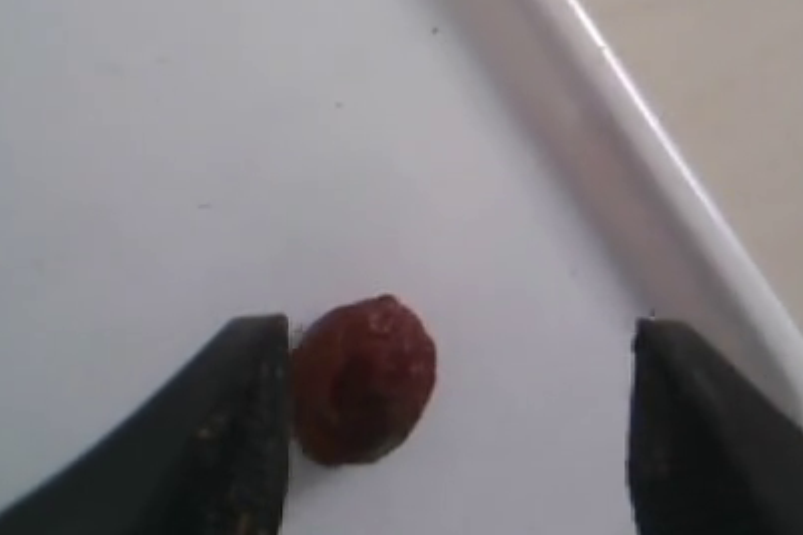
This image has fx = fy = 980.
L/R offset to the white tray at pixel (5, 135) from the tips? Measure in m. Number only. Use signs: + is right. -0.077
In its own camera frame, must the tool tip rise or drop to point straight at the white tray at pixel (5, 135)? up
